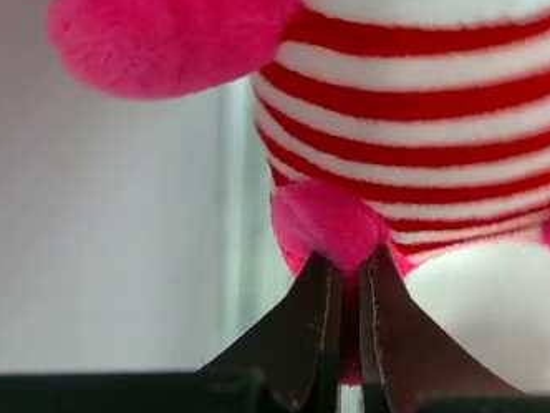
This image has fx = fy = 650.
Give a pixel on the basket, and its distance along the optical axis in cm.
This photo doesn't show any basket.
How far are the point at (328, 148) and the point at (458, 42) from each other (cm)?
3.4cm
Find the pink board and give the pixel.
I'd need a view that shows the pink board, and this one doesn't.
